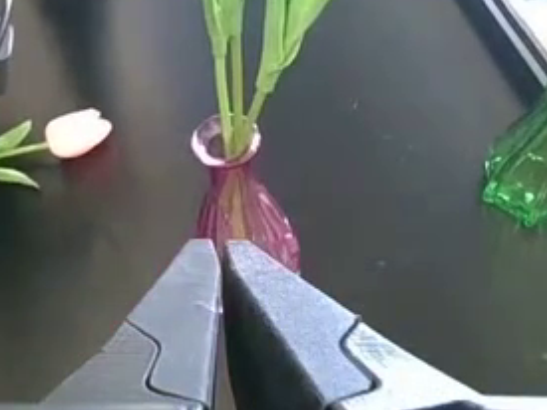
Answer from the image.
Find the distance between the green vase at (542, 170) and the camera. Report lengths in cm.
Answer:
42.3
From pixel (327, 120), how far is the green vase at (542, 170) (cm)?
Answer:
15.9
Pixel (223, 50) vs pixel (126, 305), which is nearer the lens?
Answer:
pixel (223, 50)
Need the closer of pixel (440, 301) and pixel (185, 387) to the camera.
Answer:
pixel (185, 387)
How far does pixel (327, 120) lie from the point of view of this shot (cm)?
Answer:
51.7
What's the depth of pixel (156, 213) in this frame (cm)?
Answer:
47.4
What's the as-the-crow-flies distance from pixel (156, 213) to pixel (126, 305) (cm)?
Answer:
7.4
